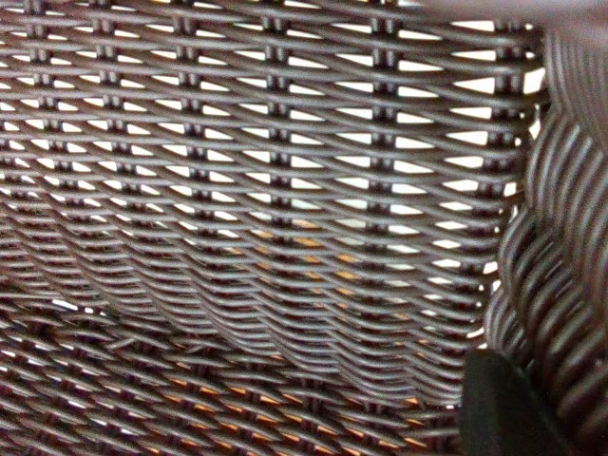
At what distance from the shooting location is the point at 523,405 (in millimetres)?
100

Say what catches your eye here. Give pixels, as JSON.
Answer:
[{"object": "black basket", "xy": [265, 189]}]

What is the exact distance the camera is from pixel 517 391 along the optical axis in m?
0.104

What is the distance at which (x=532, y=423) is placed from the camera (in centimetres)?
9.5

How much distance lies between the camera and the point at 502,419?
0.095m
